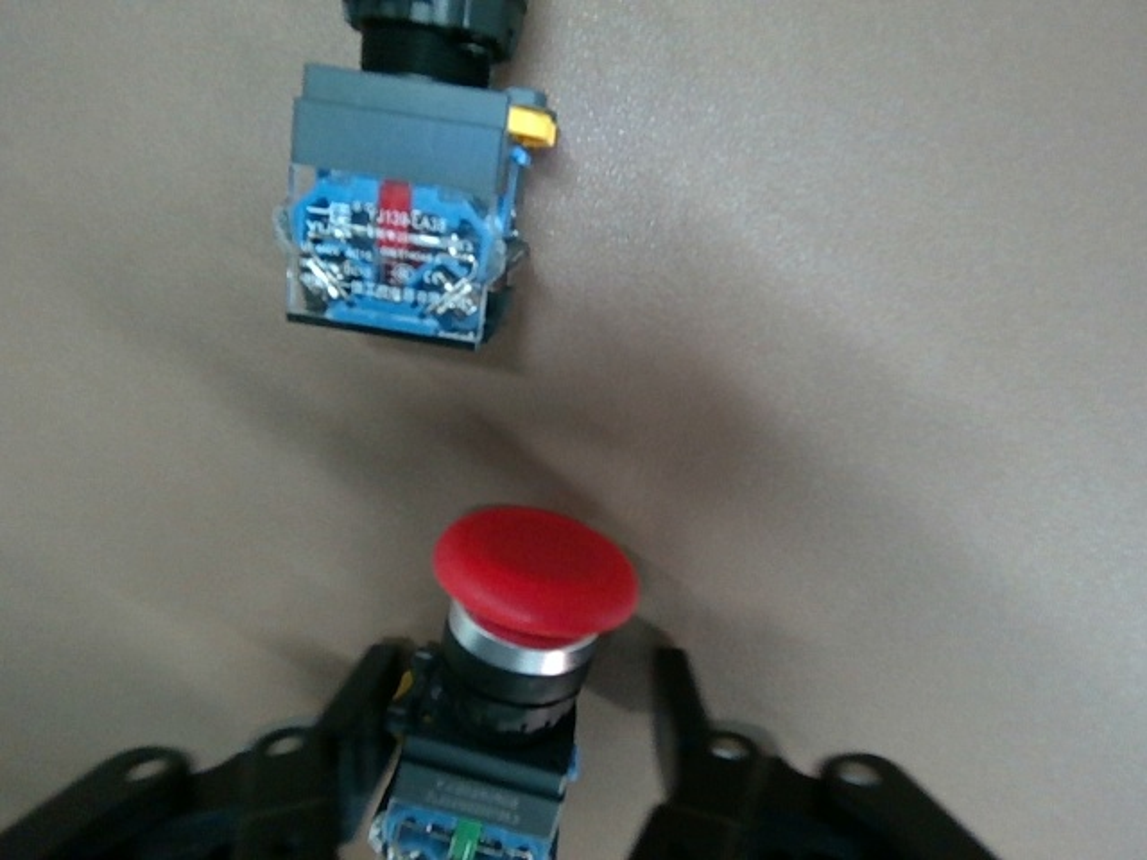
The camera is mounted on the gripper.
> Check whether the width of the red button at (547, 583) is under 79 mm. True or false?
true
